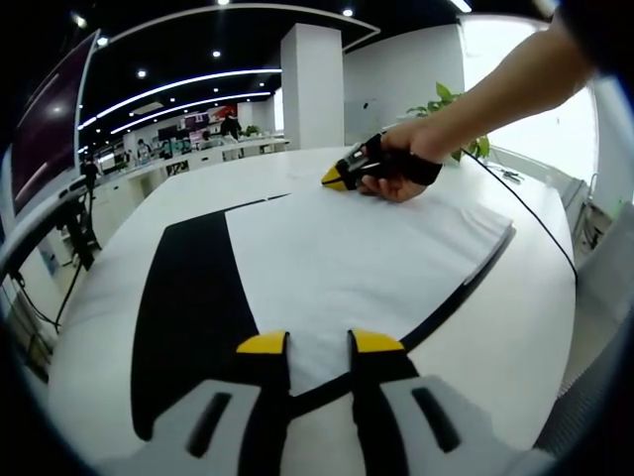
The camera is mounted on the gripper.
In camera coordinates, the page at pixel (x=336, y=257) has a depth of 192 millimetres.
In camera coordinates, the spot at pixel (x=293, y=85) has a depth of 2316 millimetres.
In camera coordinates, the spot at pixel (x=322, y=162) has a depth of 670 millimetres.
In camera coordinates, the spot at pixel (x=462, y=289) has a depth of 149 millimetres.
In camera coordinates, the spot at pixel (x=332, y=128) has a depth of 2767 millimetres.
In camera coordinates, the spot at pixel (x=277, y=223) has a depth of 262 millimetres.
